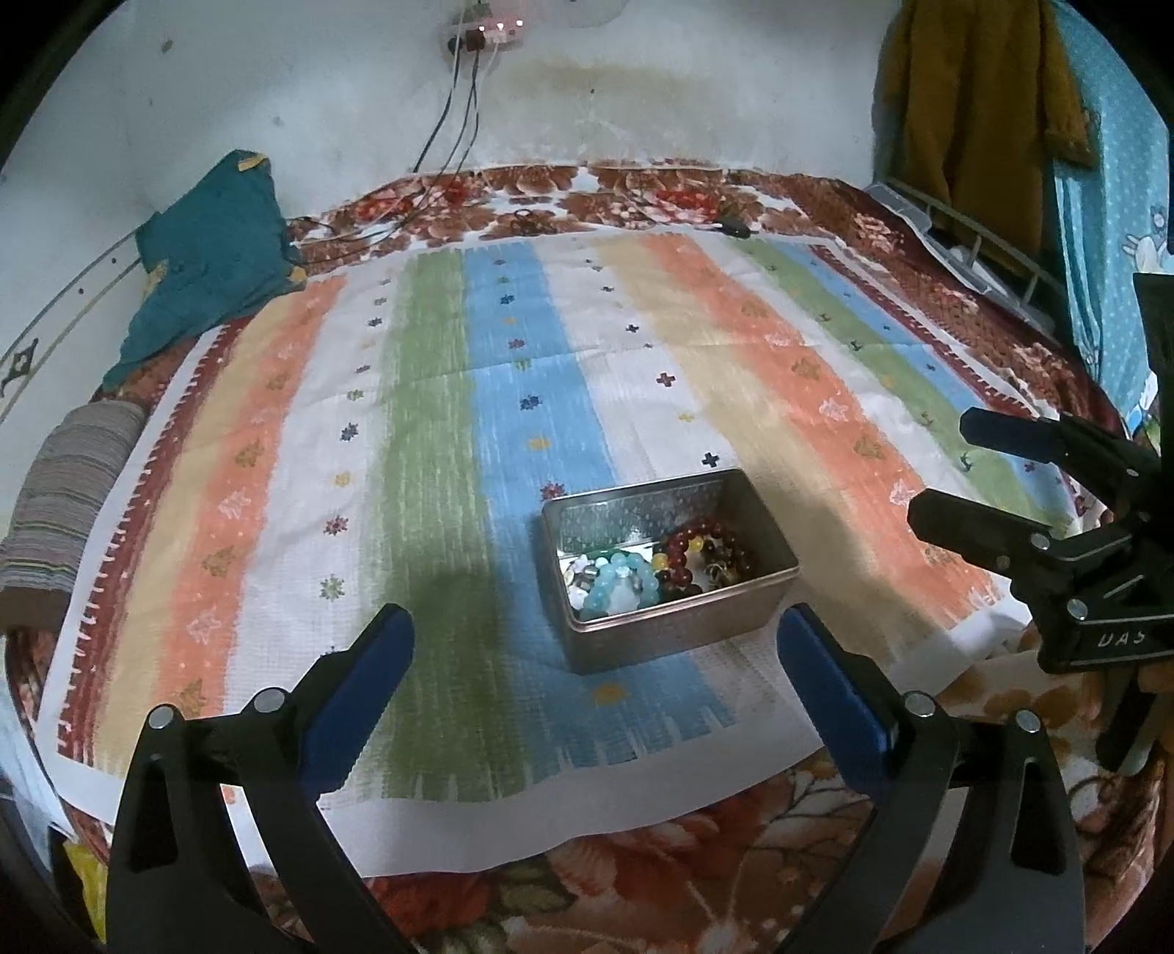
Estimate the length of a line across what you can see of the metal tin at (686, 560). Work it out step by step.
Actual size ≈ 16.5 cm
Edge pixels: (543, 592), (785, 539)
Size in pixels = √((785 − 543)² + (592 − 539)²) = 248 px
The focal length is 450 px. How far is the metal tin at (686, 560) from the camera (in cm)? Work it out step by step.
Distance from the camera = focal length × actual size ÷ size in pixels = 450 × 16.5 ÷ 248 = 29.9 cm
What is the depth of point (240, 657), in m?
0.240
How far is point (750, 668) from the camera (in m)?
0.258
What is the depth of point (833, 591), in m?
0.298
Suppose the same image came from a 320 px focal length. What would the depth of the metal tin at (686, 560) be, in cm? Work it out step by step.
Distance from the camera = focal length × actual size ÷ size in pixels = 320 × 16.5 ÷ 248 = 21.3 cm
